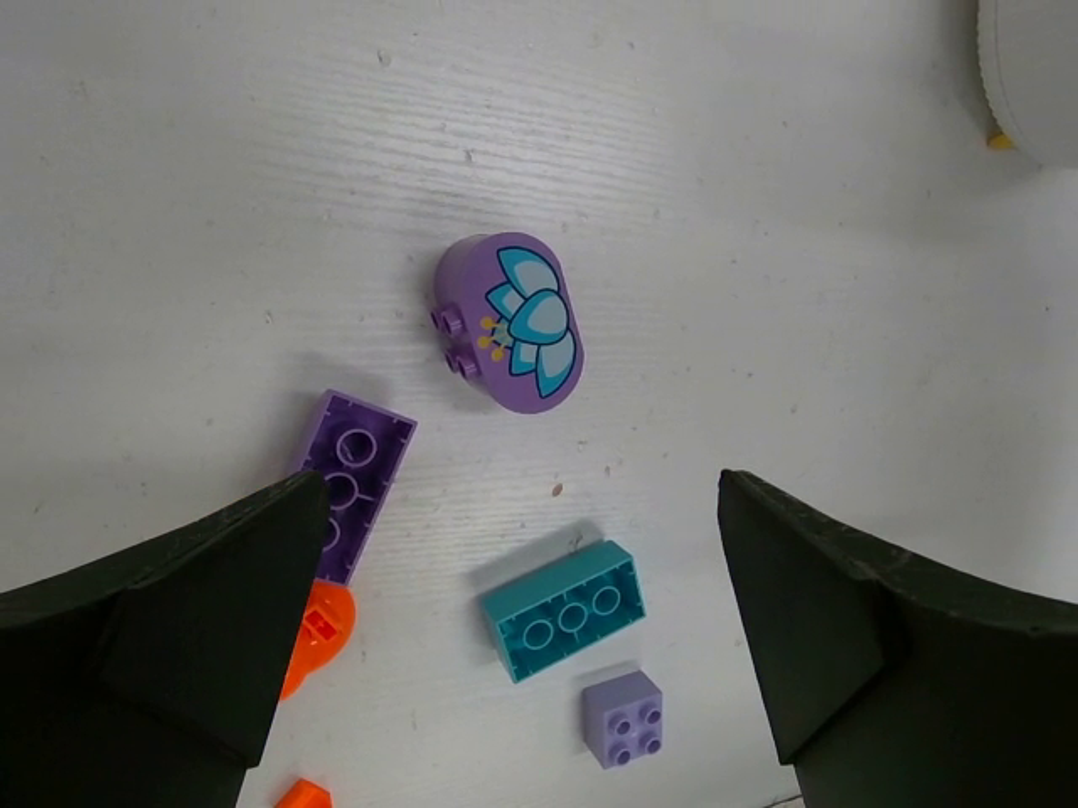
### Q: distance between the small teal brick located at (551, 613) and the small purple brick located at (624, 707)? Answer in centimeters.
Around 6.6 centimeters, point to point.

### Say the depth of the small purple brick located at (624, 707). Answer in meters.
Estimated at 0.296 meters.

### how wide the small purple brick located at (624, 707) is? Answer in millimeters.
That'd be about 38 millimeters.

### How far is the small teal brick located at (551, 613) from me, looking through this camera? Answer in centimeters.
That's 27.0 centimeters.

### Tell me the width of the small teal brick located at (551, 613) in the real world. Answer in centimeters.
Just about 3.8 centimeters.

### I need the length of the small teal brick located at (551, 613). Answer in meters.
About 0.064 meters.

